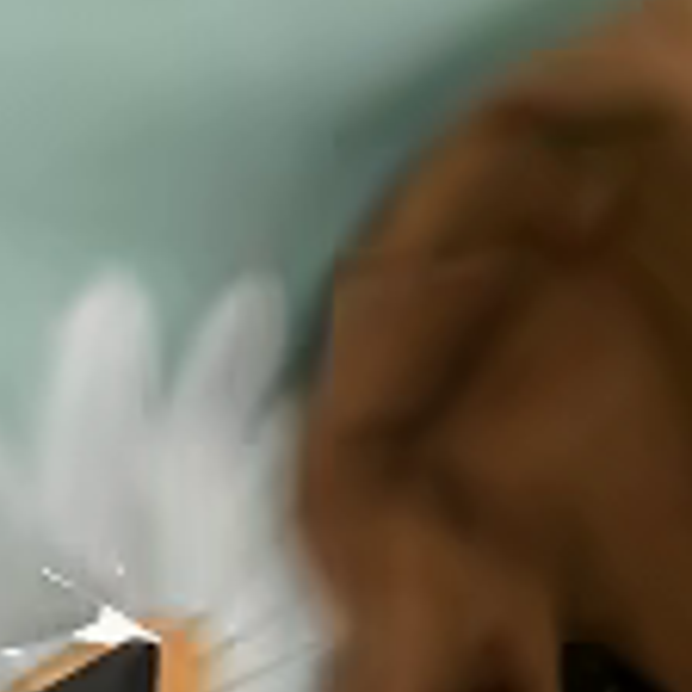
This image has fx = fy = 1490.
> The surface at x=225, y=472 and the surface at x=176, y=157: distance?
approx 42 mm
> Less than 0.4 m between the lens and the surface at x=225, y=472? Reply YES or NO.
YES
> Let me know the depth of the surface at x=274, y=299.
About 175 mm from the camera.
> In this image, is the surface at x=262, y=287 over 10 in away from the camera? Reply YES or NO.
NO
